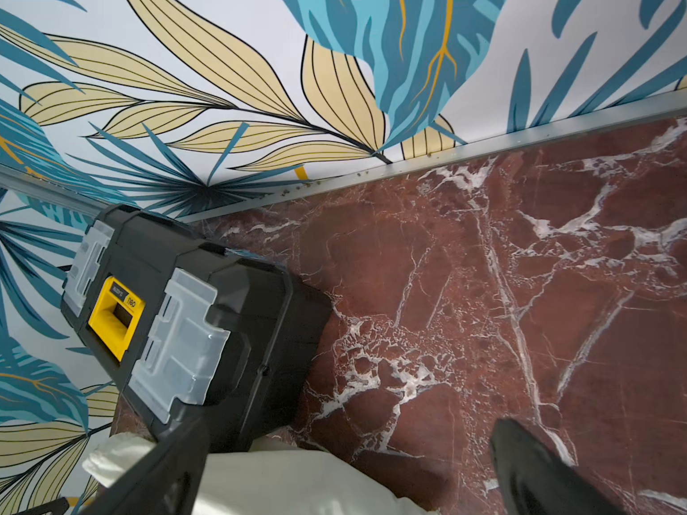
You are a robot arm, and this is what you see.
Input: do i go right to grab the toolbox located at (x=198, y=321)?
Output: no
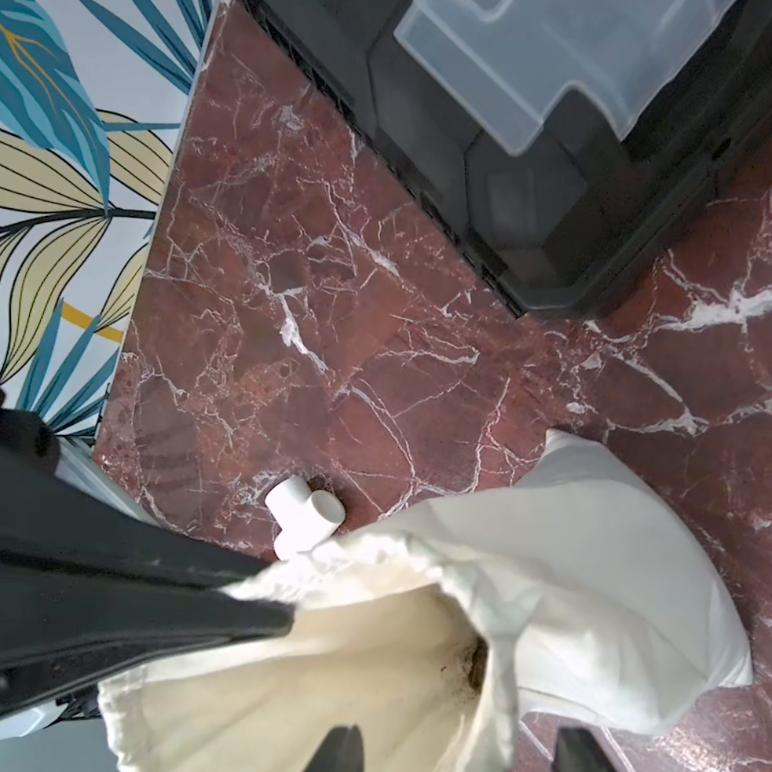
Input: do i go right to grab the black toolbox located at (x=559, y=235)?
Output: yes
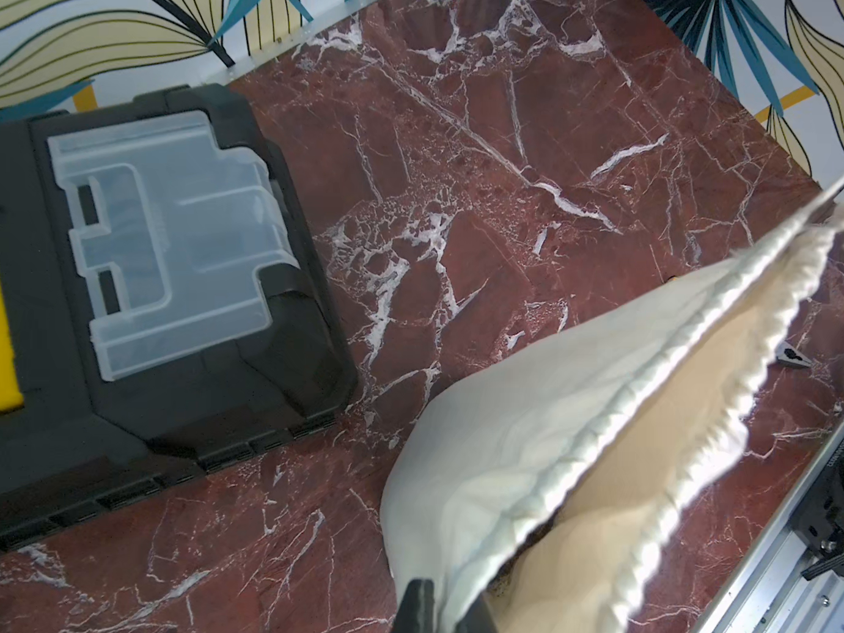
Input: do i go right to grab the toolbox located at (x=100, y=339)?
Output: no
